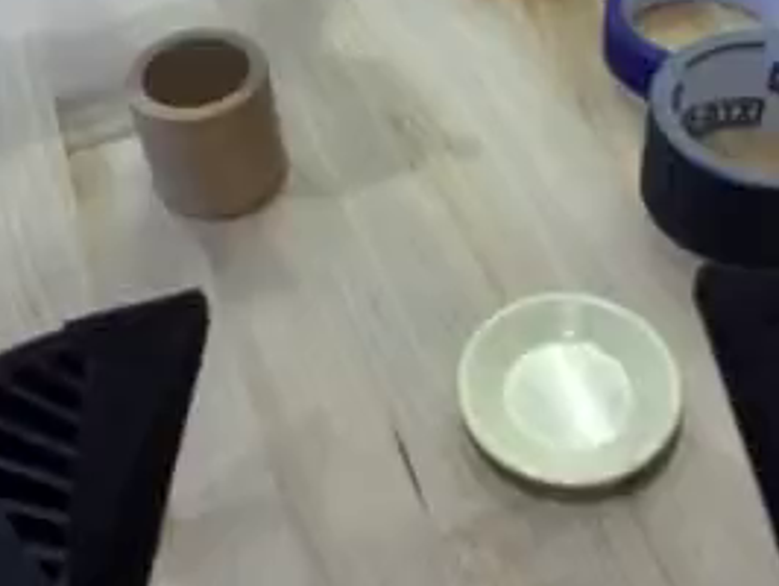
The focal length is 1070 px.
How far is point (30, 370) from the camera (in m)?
0.151
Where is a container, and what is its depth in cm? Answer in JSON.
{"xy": [203, 118], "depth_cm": 41.8}
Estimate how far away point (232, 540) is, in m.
0.353
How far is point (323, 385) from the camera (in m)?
0.395
